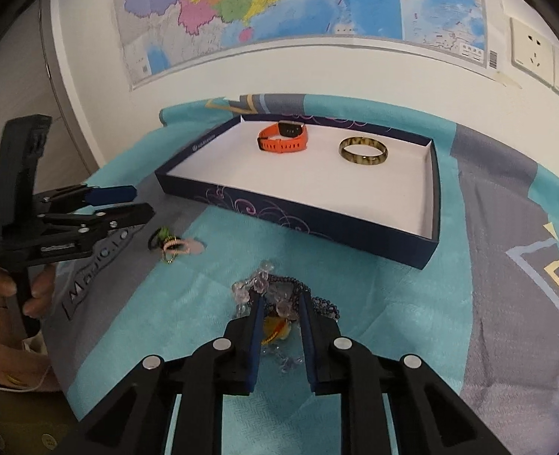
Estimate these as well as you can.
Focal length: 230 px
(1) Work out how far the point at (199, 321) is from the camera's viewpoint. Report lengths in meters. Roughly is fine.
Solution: Somewhere near 0.14 meters.
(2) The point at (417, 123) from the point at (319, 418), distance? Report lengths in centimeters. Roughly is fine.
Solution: About 37 centimeters apart.
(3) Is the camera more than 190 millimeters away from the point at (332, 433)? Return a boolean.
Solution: false
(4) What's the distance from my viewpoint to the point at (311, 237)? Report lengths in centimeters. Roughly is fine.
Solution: I'd say 18 centimeters.
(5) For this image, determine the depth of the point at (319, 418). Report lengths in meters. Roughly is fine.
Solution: It's roughly 0.09 meters from the lens.
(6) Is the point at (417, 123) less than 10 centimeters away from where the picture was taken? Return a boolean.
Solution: false
